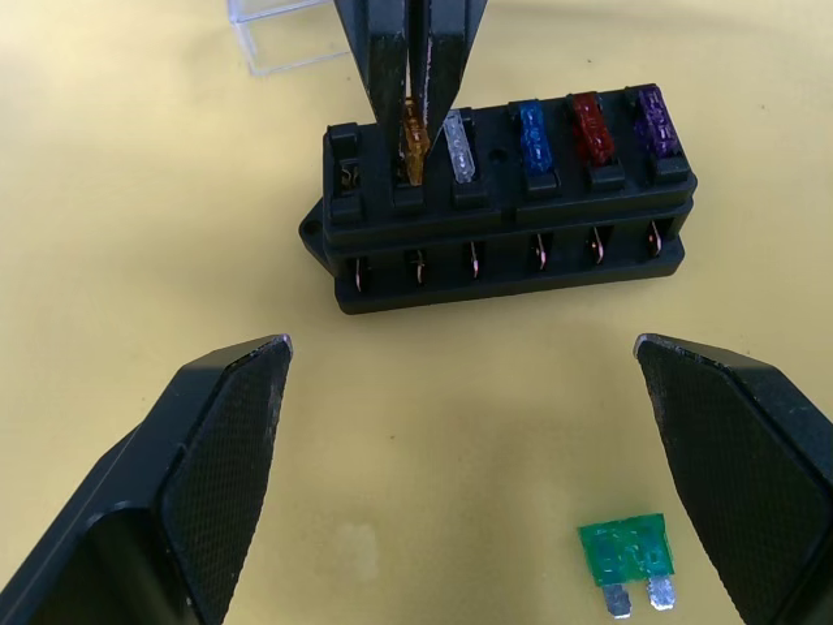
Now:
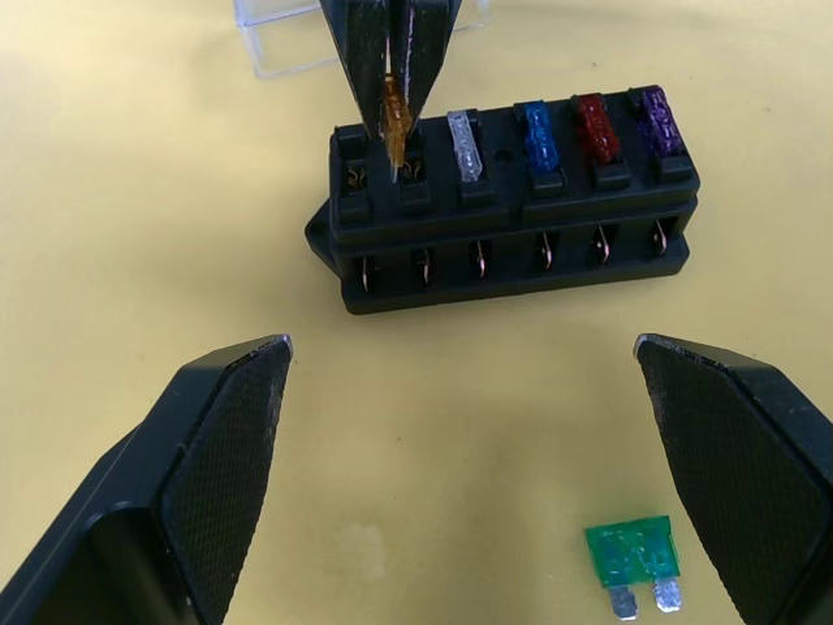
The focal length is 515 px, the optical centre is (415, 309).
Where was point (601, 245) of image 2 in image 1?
[596, 246]
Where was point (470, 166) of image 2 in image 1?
[463, 167]
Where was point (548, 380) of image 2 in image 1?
[542, 380]
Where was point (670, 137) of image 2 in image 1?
[666, 138]
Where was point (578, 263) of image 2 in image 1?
[572, 264]
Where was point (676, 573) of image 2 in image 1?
[670, 571]
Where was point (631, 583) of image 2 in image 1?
[625, 582]
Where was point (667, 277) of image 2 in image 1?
[662, 278]
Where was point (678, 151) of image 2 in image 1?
[674, 152]
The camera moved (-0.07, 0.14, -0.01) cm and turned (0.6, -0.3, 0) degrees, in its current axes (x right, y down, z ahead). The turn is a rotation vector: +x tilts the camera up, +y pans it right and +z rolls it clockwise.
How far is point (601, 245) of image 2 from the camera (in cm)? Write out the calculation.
Same point in image 1: (596, 246)
Lens distortion: small
Without the rotation = (596, 246) rotated by (-0.6, 0.3, 0) degrees = (599, 251)
Disparity in y = 251 - 245 = 6 px, too small to triangulate
Depth: about 13.4 cm
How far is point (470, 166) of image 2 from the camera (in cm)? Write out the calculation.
Same point in image 1: (463, 167)
Lens distortion: small
Without the rotation = (463, 167) rotated by (-0.6, 0.3, 0) degrees = (466, 173)
Disparity in y = 173 - 166 = 7 px, too small to triangulate
Depth: about 12.4 cm
